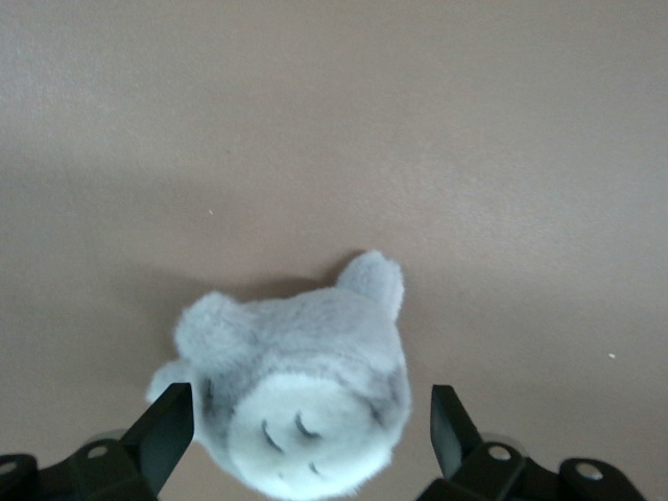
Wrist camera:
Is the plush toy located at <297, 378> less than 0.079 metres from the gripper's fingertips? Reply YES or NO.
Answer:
YES
